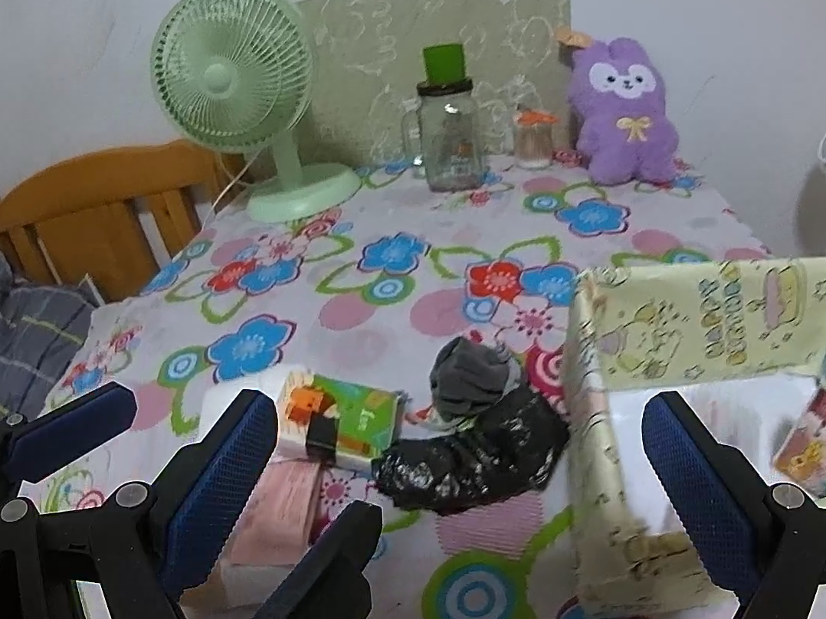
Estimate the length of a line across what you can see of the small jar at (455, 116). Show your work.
Real span ≈ 7.5 cm
Endpoints: (419, 121), (478, 114)
Span in pixels = √((478 − 419)² + (121 − 114)²) = 59 px
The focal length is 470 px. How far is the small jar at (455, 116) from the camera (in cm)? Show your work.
Distance = focal length × real span / span in pixels = 470 × 7.5 / 59 = 59.7 cm
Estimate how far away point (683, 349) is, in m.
0.253
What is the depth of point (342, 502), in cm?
24.4
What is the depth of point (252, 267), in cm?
50.0
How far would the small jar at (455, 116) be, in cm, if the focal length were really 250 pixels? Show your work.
Distance = focal length × real span / span in pixels = 250 × 7.5 / 59 = 31.8 cm
